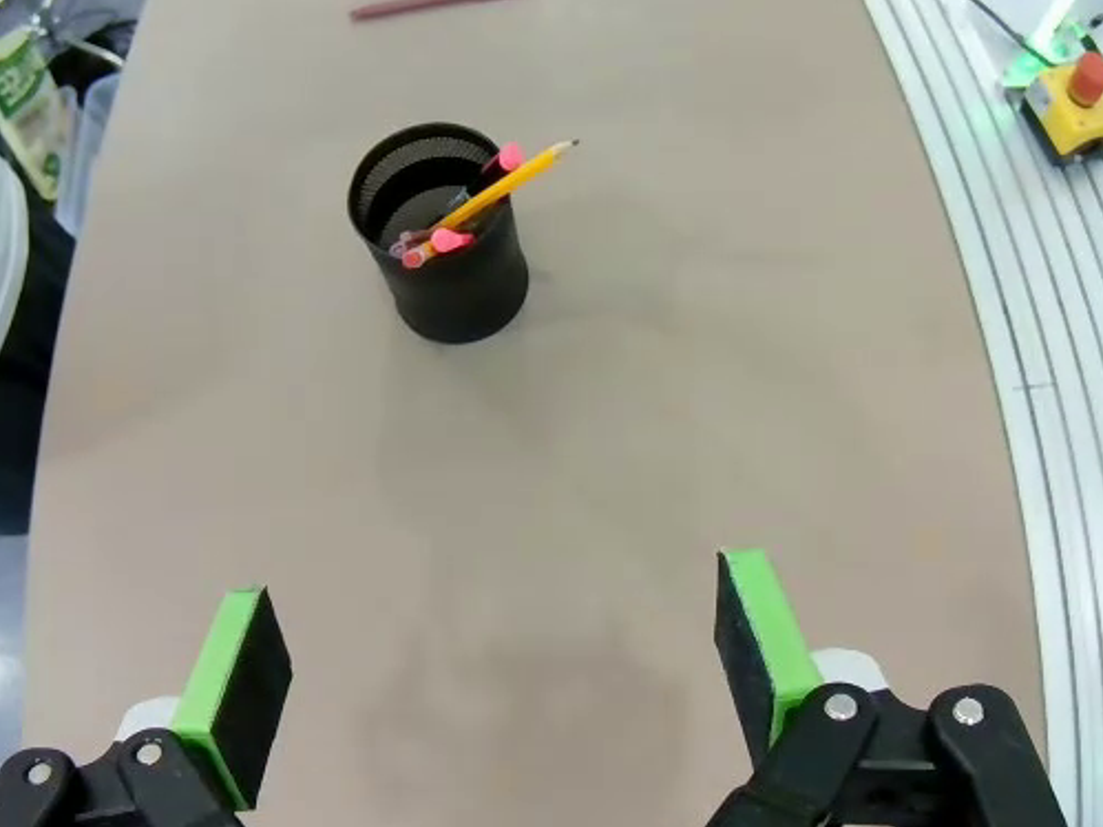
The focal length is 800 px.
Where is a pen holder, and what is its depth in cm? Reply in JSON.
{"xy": [465, 295], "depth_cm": 41.7}
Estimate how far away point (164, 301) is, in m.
0.505
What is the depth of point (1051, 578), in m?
0.476
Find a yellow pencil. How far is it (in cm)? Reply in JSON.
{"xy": [465, 215], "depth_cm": 36.3}
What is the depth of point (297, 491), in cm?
44.4
